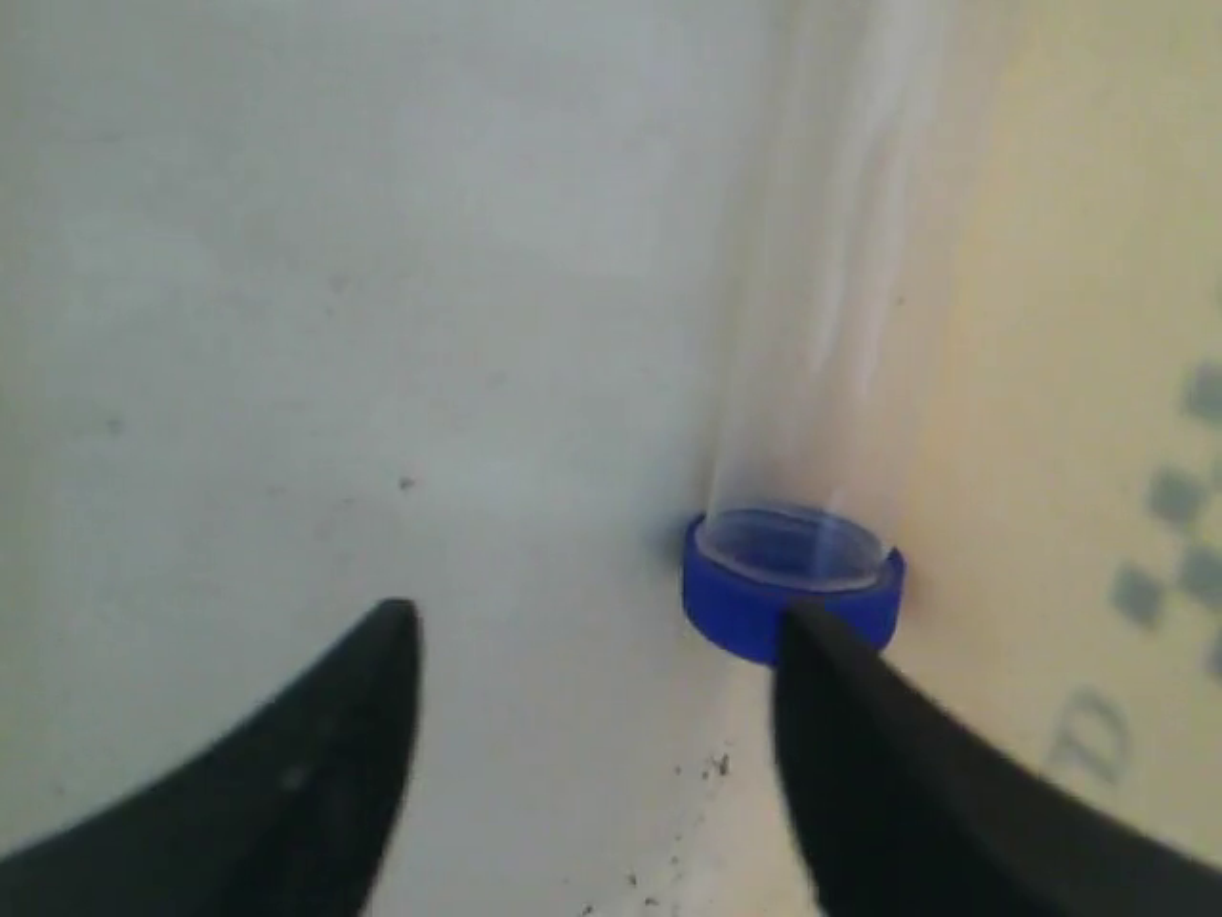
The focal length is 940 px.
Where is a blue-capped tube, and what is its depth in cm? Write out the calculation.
Location: (799, 583)
Edge pixels: (742, 303), (935, 340)
Size in the image = √((935 - 742)² + (340 - 303)²) = 197 px
Real size ≈ 3.1 cm
Depth = focal length × real size / size in the image = 940 × 3.1 / 197 = 14.8 cm
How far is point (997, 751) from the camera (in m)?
0.084
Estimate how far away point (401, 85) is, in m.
0.128
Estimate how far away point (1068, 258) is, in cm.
12.1
